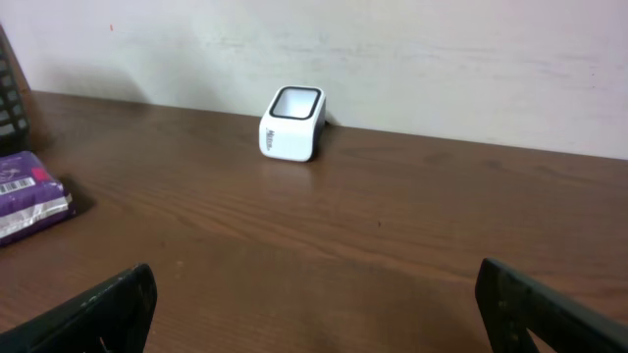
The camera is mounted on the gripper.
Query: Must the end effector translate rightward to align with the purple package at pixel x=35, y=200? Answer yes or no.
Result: no
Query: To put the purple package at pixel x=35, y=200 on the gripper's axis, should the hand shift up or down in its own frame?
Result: down
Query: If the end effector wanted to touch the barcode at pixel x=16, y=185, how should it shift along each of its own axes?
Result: left 33.8 cm, down 8.9 cm, forward 24.7 cm
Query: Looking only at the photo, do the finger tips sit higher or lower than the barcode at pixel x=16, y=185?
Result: lower
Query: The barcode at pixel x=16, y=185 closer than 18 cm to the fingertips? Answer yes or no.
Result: no
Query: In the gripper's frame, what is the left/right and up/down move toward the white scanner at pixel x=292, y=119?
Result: left 3.1 cm, down 5.2 cm
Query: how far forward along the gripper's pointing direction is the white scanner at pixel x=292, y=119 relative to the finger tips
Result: 40.4 cm
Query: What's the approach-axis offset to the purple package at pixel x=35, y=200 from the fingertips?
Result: 23.7 cm
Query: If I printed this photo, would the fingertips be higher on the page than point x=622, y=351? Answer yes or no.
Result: yes
